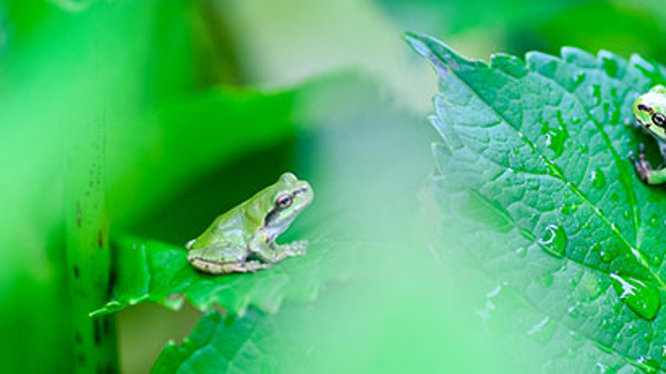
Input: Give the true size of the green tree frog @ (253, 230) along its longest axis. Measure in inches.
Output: 1.1 inches end to end.
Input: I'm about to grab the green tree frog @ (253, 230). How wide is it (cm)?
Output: 1.3 centimetres or so.
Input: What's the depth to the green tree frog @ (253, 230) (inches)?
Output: Roughly 9.5 inches from the viewpoint.
